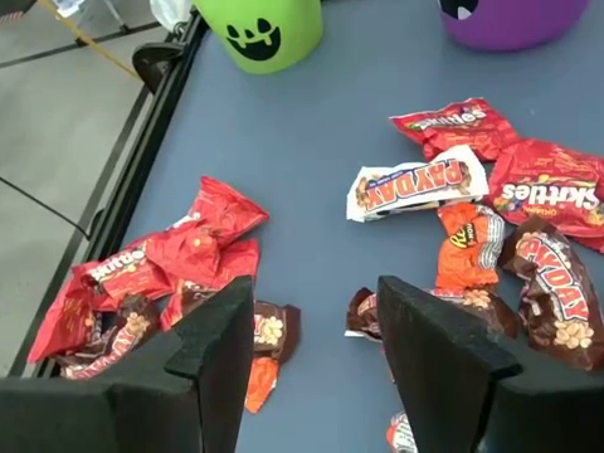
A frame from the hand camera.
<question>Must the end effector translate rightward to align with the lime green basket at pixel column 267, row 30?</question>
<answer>no</answer>
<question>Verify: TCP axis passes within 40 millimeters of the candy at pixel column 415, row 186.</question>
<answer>no</answer>
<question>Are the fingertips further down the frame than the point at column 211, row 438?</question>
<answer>no</answer>
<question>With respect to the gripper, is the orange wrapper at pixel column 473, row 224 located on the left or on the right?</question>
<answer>right</answer>
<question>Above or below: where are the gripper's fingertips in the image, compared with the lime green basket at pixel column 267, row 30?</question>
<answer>below</answer>
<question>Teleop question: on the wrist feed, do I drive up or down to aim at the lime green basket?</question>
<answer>up</answer>
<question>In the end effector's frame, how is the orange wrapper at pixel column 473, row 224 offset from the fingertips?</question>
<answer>112 millimeters to the right / 29 millimeters down / 147 millimeters forward</answer>
